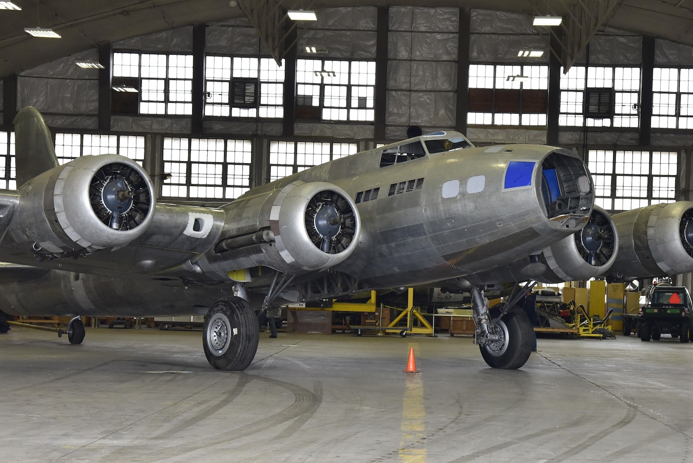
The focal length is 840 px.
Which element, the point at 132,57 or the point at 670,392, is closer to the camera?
the point at 670,392

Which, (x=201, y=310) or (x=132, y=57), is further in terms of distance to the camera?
(x=132, y=57)

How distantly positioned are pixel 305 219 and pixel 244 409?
4.02 m

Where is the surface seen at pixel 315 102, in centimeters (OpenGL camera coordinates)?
(-175, 732, -4816)

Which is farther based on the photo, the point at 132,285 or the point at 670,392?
the point at 132,285

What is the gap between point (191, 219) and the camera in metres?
15.2

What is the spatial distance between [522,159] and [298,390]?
497cm

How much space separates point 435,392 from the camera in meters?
13.1

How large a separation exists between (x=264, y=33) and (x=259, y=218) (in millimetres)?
30401

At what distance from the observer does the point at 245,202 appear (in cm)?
1559

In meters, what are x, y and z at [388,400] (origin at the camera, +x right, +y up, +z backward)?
(0.60, -2.41, -12.03)

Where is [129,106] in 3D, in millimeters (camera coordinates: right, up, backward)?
(-12209, 7047, -48387)

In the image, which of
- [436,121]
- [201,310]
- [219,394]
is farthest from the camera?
[436,121]

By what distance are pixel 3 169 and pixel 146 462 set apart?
45240 mm

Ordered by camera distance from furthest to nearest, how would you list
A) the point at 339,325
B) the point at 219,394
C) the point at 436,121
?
the point at 436,121 > the point at 339,325 > the point at 219,394

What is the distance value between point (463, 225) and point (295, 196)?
2854 mm

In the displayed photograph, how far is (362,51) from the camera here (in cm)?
4775

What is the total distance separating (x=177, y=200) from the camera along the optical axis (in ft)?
158

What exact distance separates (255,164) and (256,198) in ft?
107

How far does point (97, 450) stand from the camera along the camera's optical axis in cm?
793

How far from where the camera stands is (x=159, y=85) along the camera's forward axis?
48396mm

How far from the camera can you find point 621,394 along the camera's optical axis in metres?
13.3

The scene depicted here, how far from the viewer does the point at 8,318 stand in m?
30.5
